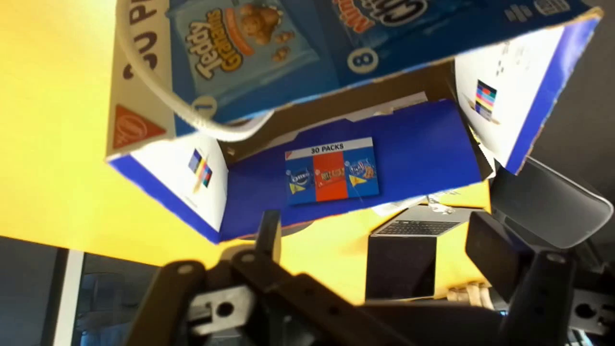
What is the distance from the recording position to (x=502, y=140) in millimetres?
269

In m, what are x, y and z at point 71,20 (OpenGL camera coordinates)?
(-0.238, 0.155, -0.353)

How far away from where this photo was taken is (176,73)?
0.598ft

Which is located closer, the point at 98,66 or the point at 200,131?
the point at 200,131

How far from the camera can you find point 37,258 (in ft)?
7.838

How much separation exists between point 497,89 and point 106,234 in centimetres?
84.4

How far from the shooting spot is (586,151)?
277.1cm

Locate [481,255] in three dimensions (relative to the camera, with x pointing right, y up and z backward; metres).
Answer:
(0.072, -0.034, -0.148)

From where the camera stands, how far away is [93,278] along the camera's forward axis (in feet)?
10.942

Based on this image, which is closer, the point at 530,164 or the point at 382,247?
the point at 530,164

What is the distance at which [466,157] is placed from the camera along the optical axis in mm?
290

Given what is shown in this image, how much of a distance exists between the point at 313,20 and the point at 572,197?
0.765 metres

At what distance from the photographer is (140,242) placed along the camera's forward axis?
0.879 metres

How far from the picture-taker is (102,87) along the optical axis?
1.427ft

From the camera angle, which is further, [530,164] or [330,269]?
[330,269]

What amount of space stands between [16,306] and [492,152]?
3041mm

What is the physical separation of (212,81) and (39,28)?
30.3 centimetres

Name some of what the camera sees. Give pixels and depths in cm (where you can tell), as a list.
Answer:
- blue snack box (337, 58): 16.7 cm
- white rope (179, 105)
